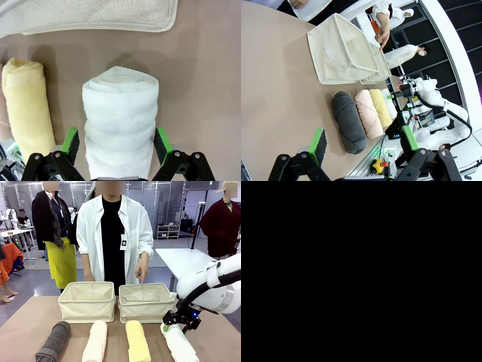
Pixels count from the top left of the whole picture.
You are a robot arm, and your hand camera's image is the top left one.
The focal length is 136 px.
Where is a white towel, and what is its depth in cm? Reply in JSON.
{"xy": [120, 117], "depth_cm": 11.8}
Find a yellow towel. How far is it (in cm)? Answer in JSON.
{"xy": [28, 105], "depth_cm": 17.2}
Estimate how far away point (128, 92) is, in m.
0.114
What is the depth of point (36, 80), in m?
0.178
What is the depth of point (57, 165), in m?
0.083
